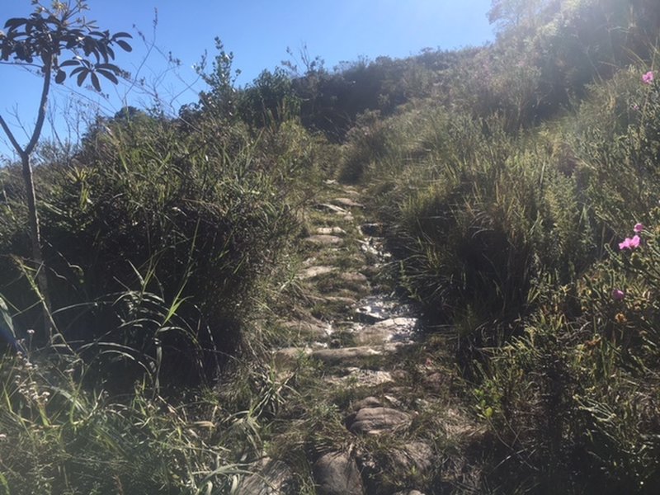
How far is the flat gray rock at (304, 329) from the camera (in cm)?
381.1
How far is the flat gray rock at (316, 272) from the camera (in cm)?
465.2
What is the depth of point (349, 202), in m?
6.453
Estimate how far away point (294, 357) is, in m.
3.410
